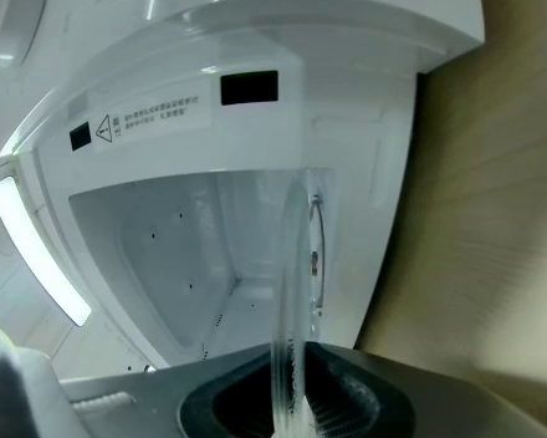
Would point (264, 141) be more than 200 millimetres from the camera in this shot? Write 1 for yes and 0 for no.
0
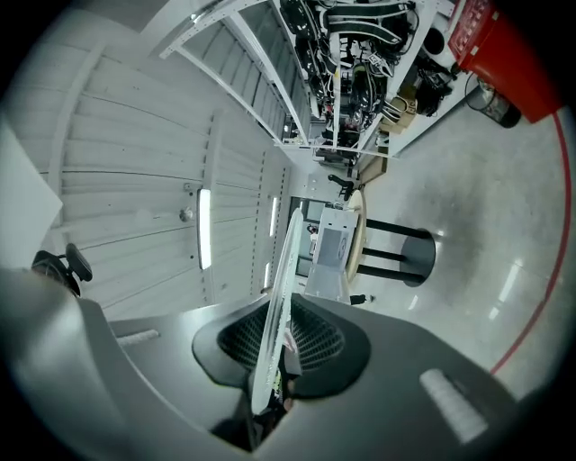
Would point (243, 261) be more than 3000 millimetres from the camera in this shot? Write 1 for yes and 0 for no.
1
